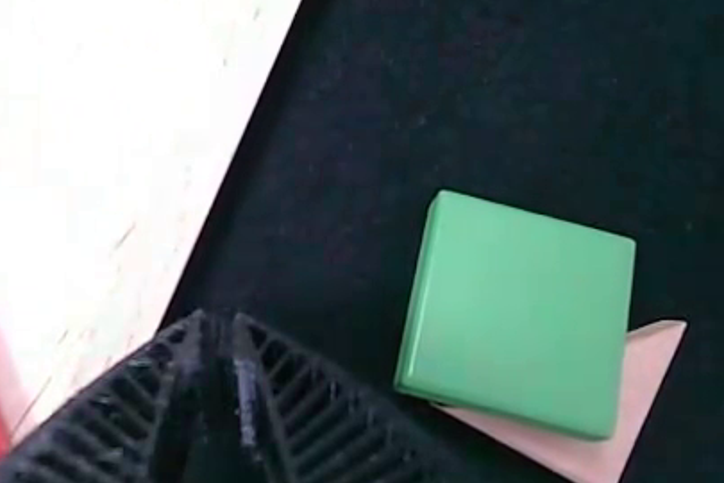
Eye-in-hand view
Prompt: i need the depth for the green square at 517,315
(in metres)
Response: Depth: 0.133 metres.

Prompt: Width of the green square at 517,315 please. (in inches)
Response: The green square at 517,315: about 1.4 inches.

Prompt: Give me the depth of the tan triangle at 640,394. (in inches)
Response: 5.6 inches, roughly.

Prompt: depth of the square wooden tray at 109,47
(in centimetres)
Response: 13.9 centimetres.

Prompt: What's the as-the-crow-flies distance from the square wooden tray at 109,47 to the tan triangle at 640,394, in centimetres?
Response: Looks like 11.0 centimetres.

